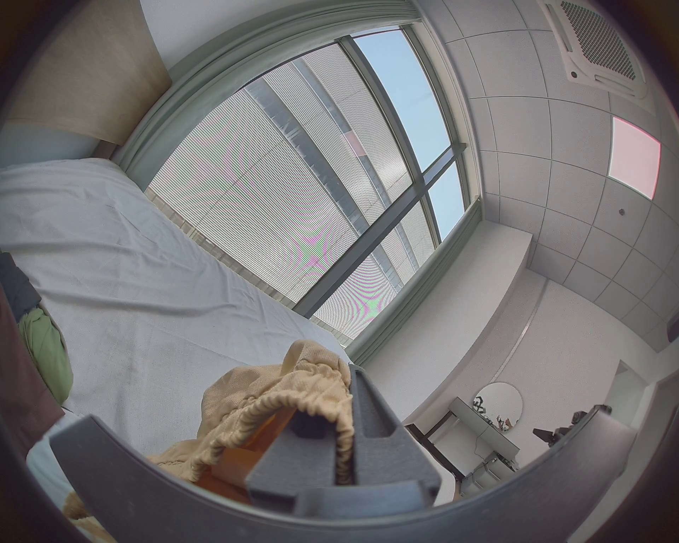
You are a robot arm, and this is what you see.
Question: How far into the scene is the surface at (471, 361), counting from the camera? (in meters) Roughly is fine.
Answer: Depth: 2.0 metres.

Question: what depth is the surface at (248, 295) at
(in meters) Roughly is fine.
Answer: Approximately 0.9 metres.

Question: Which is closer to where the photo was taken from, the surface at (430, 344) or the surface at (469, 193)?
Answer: The surface at (430, 344) is closer.

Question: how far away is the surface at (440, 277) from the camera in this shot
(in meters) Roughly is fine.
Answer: Estimated at 2.1 metres.

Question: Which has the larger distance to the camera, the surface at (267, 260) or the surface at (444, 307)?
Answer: The surface at (444, 307), it's more distant.

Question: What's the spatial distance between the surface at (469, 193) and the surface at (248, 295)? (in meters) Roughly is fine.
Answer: Roughly 2.9 metres.

